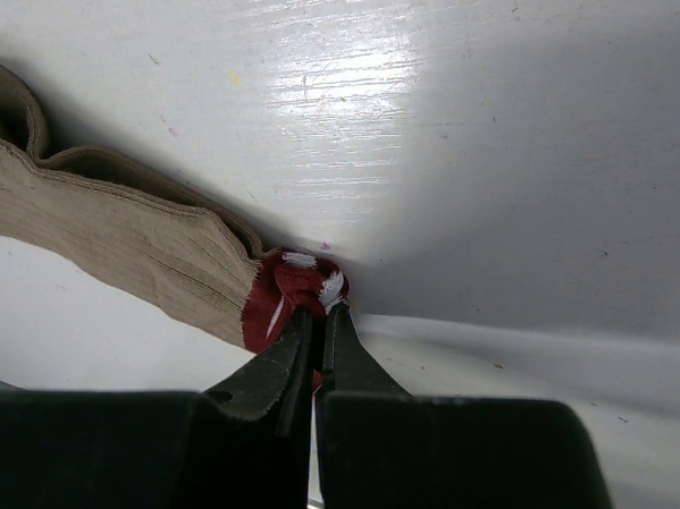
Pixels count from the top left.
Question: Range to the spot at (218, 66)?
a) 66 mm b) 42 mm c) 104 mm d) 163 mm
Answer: c)

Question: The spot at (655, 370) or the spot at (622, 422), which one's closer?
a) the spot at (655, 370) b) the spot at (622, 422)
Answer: a)

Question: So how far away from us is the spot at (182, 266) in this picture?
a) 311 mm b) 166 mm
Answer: b)

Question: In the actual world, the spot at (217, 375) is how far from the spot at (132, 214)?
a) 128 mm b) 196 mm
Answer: a)

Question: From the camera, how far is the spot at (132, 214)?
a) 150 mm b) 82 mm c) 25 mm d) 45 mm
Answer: a)

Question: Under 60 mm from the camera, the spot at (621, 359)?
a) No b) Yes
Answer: a)

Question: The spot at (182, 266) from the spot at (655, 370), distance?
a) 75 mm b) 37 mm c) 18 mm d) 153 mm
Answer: d)

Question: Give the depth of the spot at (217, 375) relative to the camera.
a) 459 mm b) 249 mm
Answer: b)

